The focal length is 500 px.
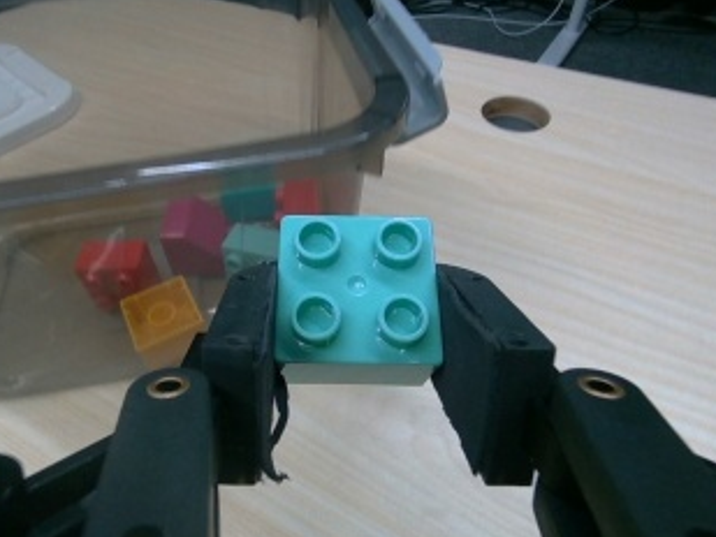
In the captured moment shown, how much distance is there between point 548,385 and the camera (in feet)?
0.243

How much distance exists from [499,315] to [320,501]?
5.92 inches

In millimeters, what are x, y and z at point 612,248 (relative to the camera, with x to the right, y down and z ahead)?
(144, -11, 299)

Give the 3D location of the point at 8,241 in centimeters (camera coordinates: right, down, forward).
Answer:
(-10.5, -0.8, 14.1)

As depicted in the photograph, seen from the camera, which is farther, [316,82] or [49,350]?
[316,82]

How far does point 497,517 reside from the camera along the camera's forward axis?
0.200 meters

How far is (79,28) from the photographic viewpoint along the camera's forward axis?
238 millimetres

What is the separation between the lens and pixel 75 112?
26.2cm

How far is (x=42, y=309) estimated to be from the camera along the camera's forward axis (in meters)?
0.173

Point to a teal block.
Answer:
(355, 297)

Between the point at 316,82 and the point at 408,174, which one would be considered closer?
the point at 316,82

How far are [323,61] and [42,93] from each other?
0.495 feet

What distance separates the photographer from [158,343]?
21.0 cm

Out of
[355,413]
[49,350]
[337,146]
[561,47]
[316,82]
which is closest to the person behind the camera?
[337,146]

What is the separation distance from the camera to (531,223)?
1.021 feet

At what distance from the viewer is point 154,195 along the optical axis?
0.134 m

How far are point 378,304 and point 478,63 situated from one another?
40.4 centimetres

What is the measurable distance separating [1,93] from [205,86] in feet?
0.344
